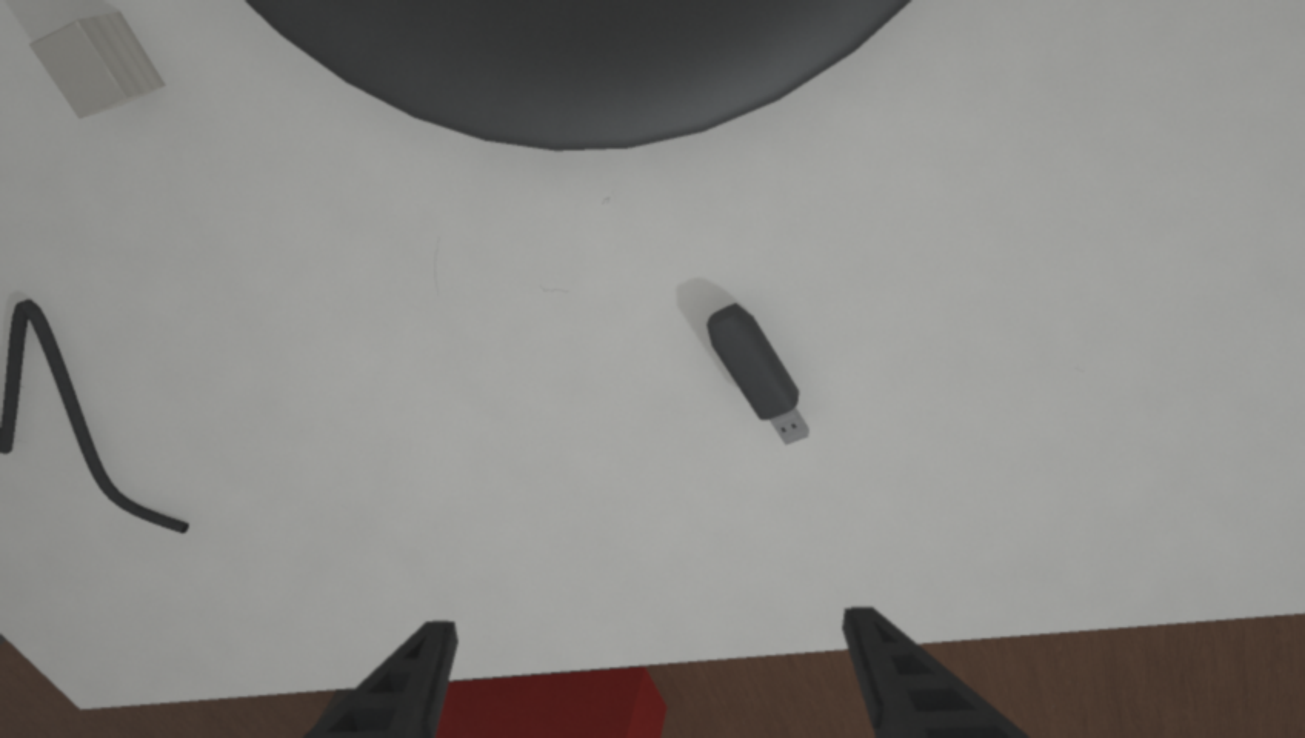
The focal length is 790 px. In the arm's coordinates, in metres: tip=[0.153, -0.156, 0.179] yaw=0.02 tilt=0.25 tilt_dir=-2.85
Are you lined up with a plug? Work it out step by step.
Plug: at (757, 371)
Spot straight below the gripper: (744, 273)
Gap right in the image ≈ 0.007 m
Gap up in the image ≈ -0.024 m
Image right, in the arm's axes = (cos(yaw), sin(yaw)) = (cos(0.02), sin(0.02)) = (1.000, 0.020)
Image up, in the arm's axes = (-sin(yaw), cos(yaw)) = (-0.020, 1.000)
Move = gap right × image right + gap up × image up = 0.007 × (1.000, 0.020) + (-0.024) × (-0.020, 1.000) = (0.007, -0.024) m
New position = tip + move = (0.153, -0.156) + (0.007, -0.024) = (0.160, -0.180) m
Length of the move = √(0.007² + (-0.024)²) = 0.025 m
Lined up (within 0.02 m)? 0.025 ≥ 0.02, so no
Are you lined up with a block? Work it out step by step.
Block: at (97, 63)
Spot straight below the gripper: (744, 273)
Gap right in the image ≈ -0.180 m
Gap up in the image ≈ 0.057 m
Image right, in the arm's axes = (cos(yaw), sin(yaw)) = (cos(0.02), sin(0.02)) = (1.000, 0.020)
Image up, in the arm's axes = (-sin(yaw), cos(yaw)) = (-0.020, 1.000)
Move = gap right × image right + gap up × image up = -0.180 × (1.000, 0.020) + 0.057 × (-0.020, 1.000) = (-0.181, 0.053) m
New position = tip + move = (0.153, -0.156) + (-0.181, 0.053) = (-0.028, -0.103) m
Length of the move = √((-0.181)² + 0.053²) = 0.189 m
Lined up (within 0.02 m)? 0.189 ≥ 0.02, so no
